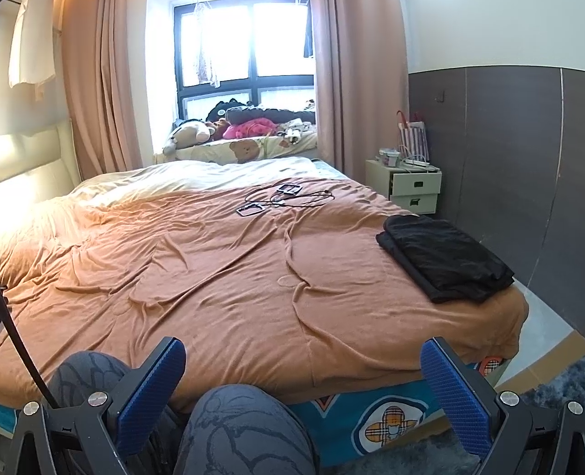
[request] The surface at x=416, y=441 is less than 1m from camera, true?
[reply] yes
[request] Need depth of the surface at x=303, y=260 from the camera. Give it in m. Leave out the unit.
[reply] 0.653
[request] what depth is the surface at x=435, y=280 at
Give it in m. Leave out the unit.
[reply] 0.508
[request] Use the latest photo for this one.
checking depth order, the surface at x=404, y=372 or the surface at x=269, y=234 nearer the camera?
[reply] surface at x=404, y=372
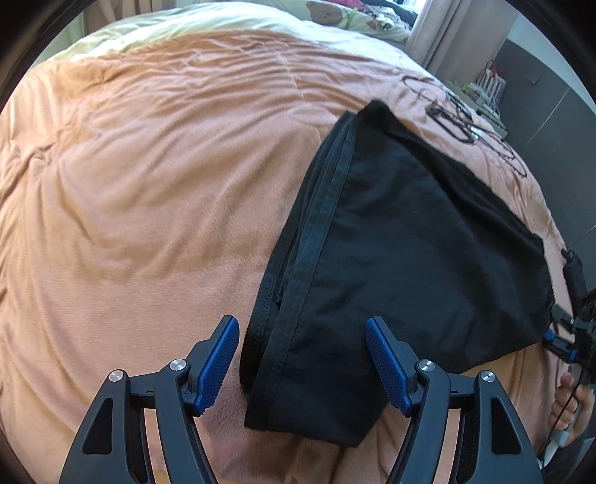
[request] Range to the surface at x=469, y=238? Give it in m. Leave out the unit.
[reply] 0.177
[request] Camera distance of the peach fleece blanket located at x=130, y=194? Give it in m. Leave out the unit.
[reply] 0.148
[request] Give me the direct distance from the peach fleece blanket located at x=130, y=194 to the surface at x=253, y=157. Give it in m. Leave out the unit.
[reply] 0.113
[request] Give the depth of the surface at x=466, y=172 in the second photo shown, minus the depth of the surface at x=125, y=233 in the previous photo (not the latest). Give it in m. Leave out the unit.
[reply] -0.645
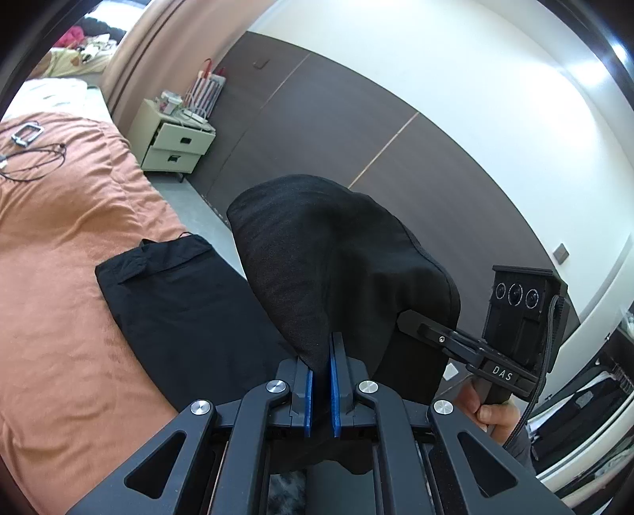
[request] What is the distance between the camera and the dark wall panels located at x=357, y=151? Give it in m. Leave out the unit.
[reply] 1.054
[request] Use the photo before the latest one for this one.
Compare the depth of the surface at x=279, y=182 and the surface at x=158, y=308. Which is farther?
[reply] surface at x=279, y=182
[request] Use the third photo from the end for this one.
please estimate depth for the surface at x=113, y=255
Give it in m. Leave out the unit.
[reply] 0.738
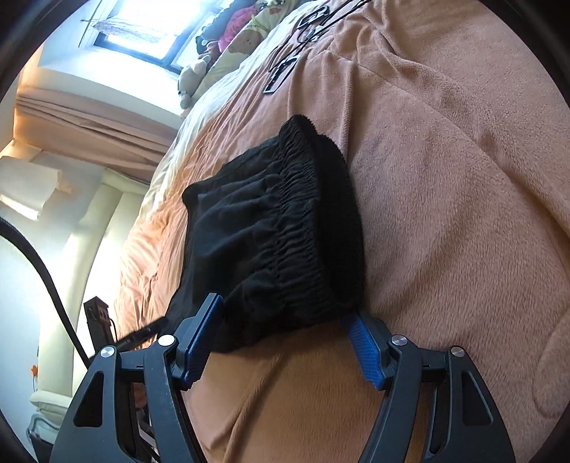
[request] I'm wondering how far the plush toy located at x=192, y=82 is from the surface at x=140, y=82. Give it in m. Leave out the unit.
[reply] 0.486
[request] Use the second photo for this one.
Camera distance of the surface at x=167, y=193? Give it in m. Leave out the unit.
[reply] 0.156
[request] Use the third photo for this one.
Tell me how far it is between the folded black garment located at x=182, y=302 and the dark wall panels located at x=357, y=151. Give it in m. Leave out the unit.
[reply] 1.051
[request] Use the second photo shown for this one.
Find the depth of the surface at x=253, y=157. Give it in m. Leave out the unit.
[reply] 0.184
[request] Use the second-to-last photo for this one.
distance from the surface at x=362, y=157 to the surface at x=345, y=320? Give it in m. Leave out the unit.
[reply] 1.099
